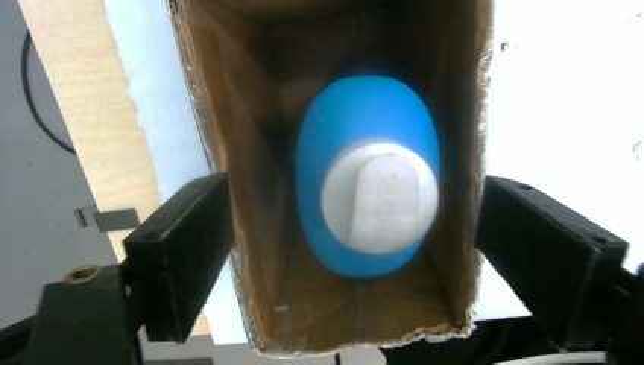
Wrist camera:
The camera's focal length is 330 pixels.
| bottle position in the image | 365,152 |
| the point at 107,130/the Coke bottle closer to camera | No Coke bottle in view. |
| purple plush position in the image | No purple plush visible. |
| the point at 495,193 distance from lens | 4 in. |
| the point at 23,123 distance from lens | 38 in. |
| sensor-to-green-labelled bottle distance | Not in frame. |
